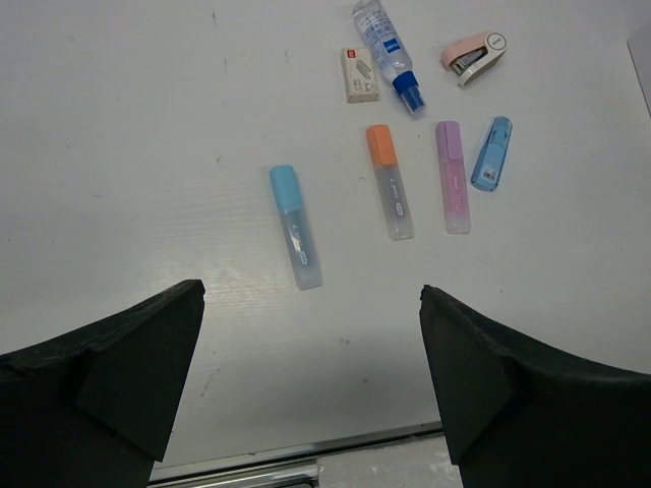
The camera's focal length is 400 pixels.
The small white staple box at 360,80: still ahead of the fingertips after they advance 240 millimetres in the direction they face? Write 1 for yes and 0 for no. 1
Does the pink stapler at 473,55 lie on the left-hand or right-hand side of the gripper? Right.
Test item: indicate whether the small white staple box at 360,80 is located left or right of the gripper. Right.
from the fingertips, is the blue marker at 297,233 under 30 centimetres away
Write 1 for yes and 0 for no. 1
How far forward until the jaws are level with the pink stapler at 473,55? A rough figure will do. 34 centimetres.
